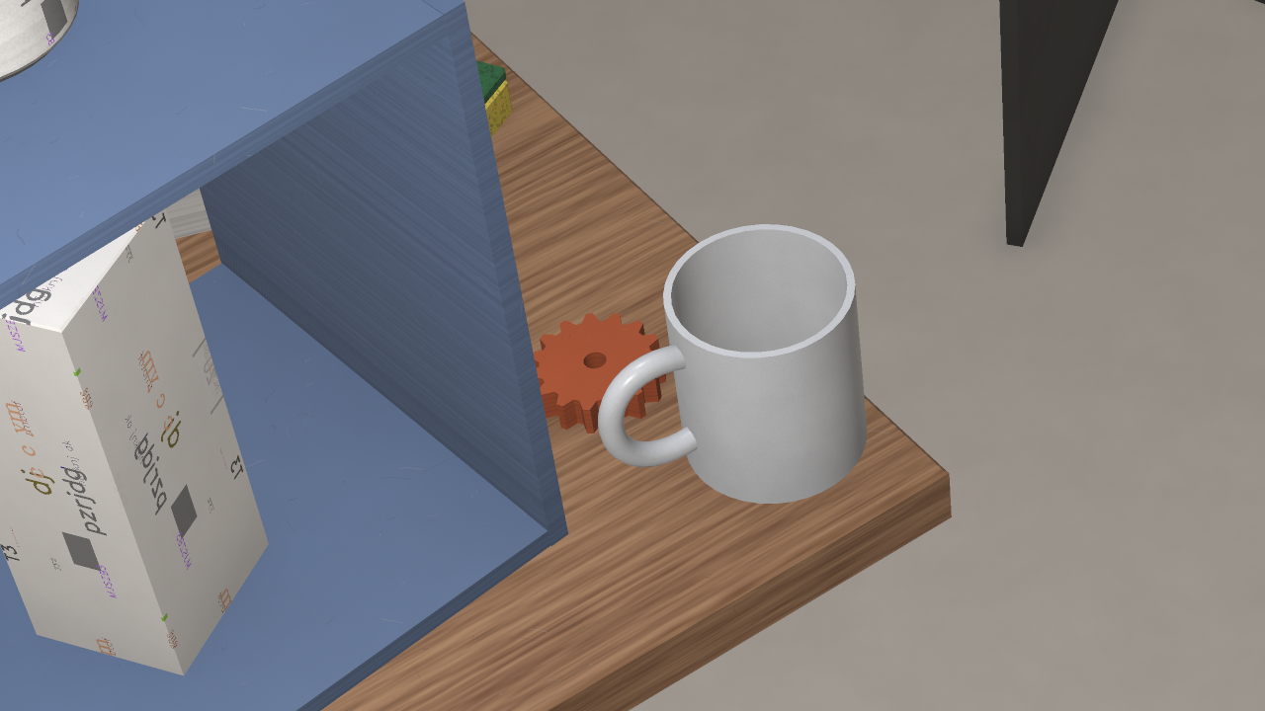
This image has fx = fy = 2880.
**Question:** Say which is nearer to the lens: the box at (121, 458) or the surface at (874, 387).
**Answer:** The box at (121, 458)

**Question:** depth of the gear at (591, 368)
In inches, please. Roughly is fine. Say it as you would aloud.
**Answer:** Forty-six inches

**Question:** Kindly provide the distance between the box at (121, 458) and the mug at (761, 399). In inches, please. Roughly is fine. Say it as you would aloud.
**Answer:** Nine inches

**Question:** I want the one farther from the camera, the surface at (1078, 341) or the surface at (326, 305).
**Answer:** The surface at (1078, 341)

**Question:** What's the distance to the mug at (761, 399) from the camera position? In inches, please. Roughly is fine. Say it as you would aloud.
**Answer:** Forty-three inches

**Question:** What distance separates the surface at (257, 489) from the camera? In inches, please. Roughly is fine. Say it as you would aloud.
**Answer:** Forty-five inches

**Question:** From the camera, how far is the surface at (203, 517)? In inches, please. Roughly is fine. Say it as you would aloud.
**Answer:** Forty-two inches

